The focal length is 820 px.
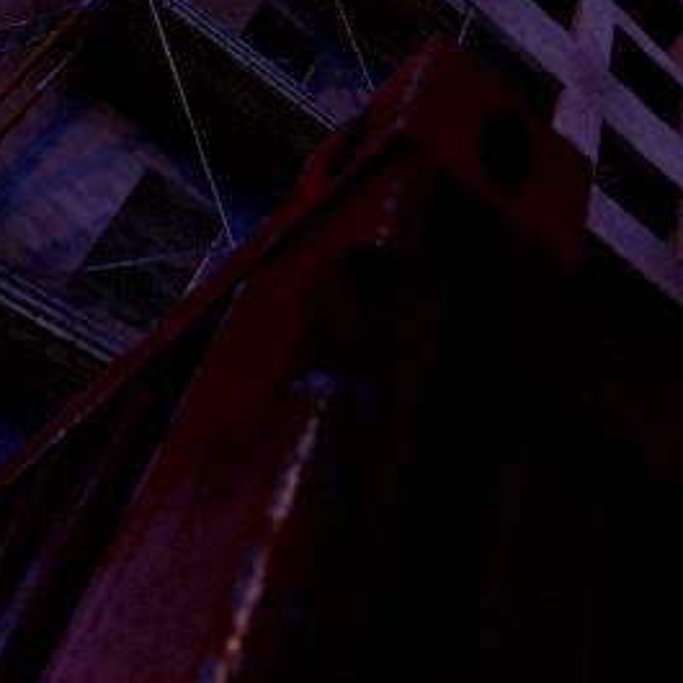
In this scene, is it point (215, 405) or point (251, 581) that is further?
point (215, 405)

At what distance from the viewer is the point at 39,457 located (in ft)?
3.20

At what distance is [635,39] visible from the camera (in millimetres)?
19537

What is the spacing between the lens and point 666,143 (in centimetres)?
1832

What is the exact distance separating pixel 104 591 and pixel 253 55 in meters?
9.68

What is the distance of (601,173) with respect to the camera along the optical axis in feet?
61.8

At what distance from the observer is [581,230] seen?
0.51 metres

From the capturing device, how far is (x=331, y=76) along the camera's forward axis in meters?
12.7

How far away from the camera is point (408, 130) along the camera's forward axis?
1.47ft

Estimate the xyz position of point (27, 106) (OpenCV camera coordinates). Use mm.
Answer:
(-3411, -2625, 9324)

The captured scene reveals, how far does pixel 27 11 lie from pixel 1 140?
6.87ft

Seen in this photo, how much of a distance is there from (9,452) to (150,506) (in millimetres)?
8377

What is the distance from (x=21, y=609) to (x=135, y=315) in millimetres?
14076

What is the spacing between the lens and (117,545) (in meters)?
0.48

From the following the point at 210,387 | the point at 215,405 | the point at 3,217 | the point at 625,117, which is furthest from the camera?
the point at 625,117

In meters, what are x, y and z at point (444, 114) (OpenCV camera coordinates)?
(0.06, -0.13, 0.47)

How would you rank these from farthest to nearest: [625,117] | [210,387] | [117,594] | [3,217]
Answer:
[625,117], [3,217], [210,387], [117,594]

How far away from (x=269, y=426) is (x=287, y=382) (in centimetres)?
2

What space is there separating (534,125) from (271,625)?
0.36m

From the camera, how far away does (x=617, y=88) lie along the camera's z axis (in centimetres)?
1796

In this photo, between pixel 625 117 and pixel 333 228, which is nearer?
pixel 333 228

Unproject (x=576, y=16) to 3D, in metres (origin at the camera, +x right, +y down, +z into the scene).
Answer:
(5.63, -7.81, 18.56)

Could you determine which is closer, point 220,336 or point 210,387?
point 210,387
